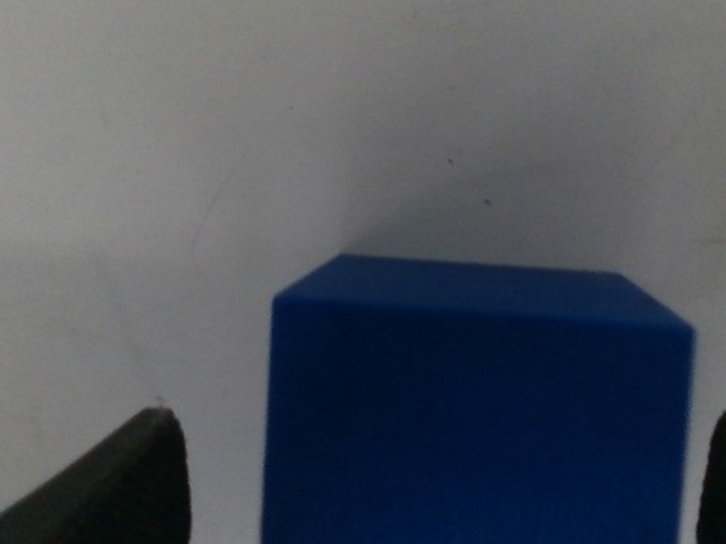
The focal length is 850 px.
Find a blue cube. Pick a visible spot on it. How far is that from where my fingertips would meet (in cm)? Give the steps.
Where the fingertips would meet: at (443, 478), depth: about 11.9 cm
Blue cube: at (477, 406), depth: about 10.6 cm
Forward = object depth - fingertip depth = 10.6 - 11.9 = -1.3 cm
Right of the fingertips: about 0.3 cm
Down from the fingertips: about -1.2 cm
Straight-line distance = sqrt(forward^2 + right^2 + down^2) = sqrt((-1.3)^2 + 0.3^2 + (-1.2)^2) = 1.8 cm
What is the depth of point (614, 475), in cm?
10.5
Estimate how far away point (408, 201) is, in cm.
15.4
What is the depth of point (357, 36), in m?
0.152
